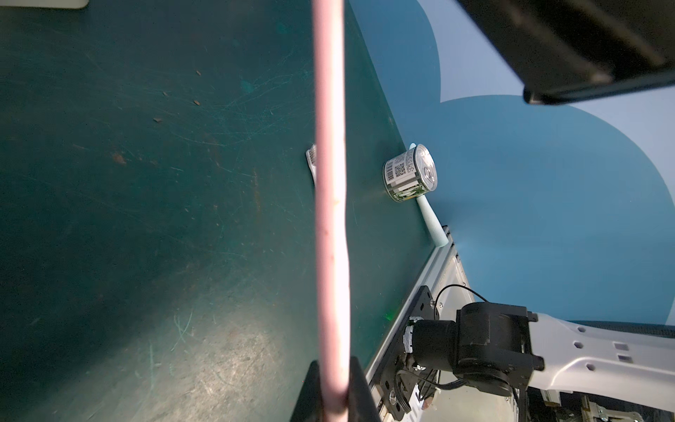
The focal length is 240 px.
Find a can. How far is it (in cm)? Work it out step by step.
Position in the image: (409, 172)
Edges: (384, 182), (434, 164)
Apparent size = sqrt((434 - 384)^2 + (182 - 164)^2) = 53 px
Actual size ≈ 8.6 cm
Distance from the camera = focal length * actual size / apparent size = 240 * 8.6 / 53 = 38.9 cm
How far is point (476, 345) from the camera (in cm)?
26.7
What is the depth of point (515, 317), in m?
0.272
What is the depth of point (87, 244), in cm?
14.1
